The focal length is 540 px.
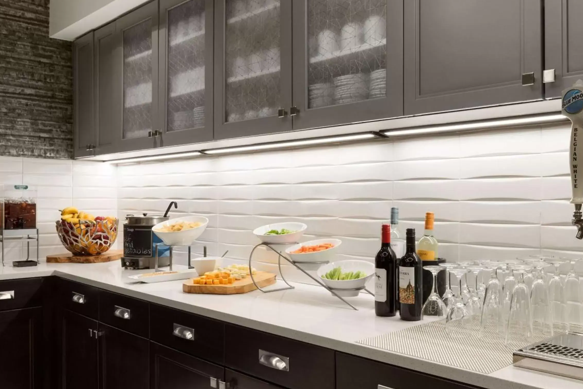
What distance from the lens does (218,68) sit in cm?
261

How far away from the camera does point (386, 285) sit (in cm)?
183

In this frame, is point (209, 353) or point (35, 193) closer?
point (209, 353)

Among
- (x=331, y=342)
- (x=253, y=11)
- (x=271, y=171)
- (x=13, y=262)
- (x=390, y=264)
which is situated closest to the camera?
(x=331, y=342)

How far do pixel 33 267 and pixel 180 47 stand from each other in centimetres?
163

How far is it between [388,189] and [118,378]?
1583 mm

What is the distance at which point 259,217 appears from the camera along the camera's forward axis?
2.93 m

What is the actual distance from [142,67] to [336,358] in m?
2.26

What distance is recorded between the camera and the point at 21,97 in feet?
12.2

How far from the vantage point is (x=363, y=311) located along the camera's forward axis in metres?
1.95

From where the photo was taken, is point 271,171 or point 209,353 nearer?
point 209,353

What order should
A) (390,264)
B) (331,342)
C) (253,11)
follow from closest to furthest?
(331,342) → (390,264) → (253,11)

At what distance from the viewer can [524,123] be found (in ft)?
6.04

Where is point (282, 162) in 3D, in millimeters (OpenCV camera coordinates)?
(-45, -167, 2809)

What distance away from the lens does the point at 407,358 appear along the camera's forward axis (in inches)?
52.5

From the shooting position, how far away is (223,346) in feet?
6.46

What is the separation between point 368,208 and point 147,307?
42.4 inches

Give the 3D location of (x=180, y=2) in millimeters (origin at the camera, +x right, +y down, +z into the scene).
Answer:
(-574, -993, 2865)

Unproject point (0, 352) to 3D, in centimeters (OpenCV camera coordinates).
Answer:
(-161, 88, 301)

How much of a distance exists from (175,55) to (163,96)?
0.23 meters

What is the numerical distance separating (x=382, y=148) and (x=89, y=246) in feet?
7.05

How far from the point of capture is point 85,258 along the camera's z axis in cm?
349

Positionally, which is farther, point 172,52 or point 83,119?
point 83,119
